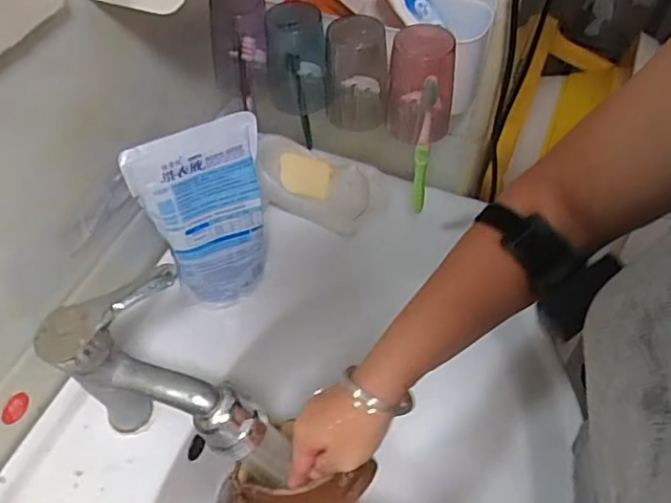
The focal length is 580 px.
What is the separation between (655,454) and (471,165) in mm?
492

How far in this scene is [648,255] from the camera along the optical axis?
32.1 cm

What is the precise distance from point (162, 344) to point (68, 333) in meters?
0.189

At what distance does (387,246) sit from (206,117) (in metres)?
0.262

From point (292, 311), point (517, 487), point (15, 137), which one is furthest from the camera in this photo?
point (292, 311)

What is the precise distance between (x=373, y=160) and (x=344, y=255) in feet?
0.446

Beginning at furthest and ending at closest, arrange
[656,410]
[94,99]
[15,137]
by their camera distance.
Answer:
[94,99], [15,137], [656,410]

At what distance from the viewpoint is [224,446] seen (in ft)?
1.573

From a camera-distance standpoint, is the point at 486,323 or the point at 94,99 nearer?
the point at 486,323

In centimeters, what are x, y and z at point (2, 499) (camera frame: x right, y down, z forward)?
(-29.4, 21.9, 51.2)

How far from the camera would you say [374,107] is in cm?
63.7

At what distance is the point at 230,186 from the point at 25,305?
211mm

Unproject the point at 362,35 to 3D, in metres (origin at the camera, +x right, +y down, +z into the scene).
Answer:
(0.024, -0.191, 0.514)

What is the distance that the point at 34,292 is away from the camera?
51.9 cm

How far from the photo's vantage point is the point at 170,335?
0.630 metres

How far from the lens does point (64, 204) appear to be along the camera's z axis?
0.512 m

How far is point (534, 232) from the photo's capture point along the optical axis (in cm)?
42.8

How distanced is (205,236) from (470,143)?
1.107 ft

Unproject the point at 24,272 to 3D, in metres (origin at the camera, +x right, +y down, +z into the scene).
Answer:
(-0.269, 0.018, 0.501)

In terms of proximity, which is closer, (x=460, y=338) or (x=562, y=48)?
(x=460, y=338)

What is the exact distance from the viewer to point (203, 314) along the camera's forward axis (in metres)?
0.645

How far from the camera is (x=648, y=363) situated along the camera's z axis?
0.990 ft

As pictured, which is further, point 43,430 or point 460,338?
point 43,430
